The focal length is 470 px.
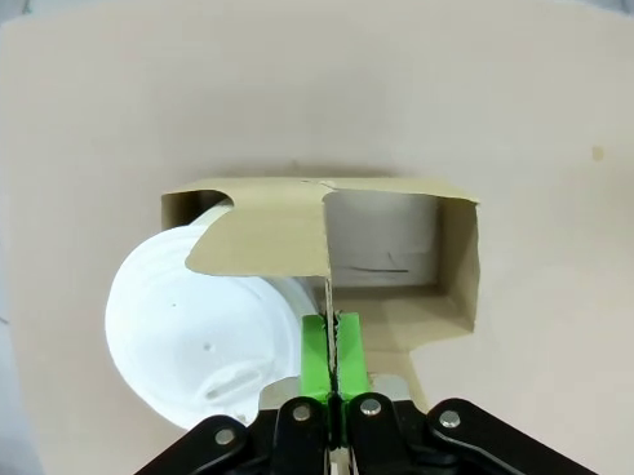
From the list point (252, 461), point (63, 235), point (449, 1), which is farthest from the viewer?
point (63, 235)

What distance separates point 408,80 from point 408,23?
55 mm

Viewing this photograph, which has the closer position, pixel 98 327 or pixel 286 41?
pixel 286 41

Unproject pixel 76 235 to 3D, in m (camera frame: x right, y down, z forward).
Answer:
(-0.242, -0.002, 0.430)

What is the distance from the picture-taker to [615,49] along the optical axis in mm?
393

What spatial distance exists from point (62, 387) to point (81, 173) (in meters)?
0.241

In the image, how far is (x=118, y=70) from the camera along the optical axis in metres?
0.407

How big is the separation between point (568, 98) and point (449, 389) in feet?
1.032

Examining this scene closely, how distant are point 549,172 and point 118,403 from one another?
0.504 meters

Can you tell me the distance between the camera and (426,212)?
0.423 meters

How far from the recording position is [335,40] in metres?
0.401

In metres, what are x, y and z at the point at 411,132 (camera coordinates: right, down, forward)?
(0.086, -0.095, 0.412)

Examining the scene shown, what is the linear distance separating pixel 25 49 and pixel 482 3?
471 millimetres

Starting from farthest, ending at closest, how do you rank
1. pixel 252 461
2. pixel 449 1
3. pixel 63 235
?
1. pixel 63 235
2. pixel 449 1
3. pixel 252 461

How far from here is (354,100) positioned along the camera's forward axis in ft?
1.341

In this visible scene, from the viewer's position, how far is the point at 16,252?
433mm

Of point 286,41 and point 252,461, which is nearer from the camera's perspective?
point 252,461

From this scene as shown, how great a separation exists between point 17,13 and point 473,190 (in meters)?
1.672

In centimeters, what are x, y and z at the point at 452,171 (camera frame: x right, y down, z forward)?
(12.5, -6.1, 41.7)

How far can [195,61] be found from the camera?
40.5cm

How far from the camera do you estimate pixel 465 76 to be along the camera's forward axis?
40.3cm

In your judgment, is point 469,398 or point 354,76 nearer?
point 354,76

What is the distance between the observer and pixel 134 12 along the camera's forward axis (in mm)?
397
